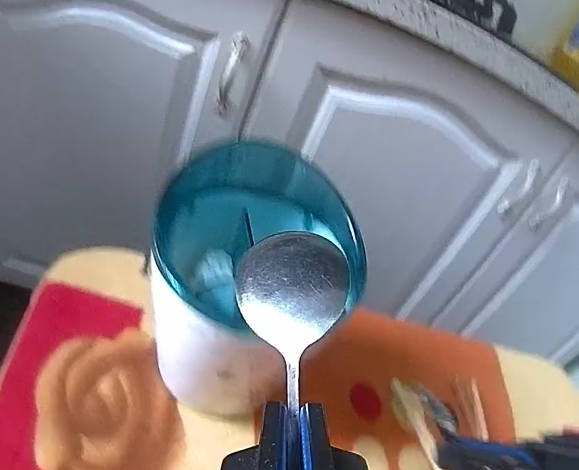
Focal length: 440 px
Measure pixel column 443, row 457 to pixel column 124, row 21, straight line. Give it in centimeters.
56.1 cm
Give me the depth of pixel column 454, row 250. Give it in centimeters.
69.9 cm
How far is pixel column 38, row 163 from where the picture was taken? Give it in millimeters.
607 mm
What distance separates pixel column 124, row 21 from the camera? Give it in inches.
18.9 in
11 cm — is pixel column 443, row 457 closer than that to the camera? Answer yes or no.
no
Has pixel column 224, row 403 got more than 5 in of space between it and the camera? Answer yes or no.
yes
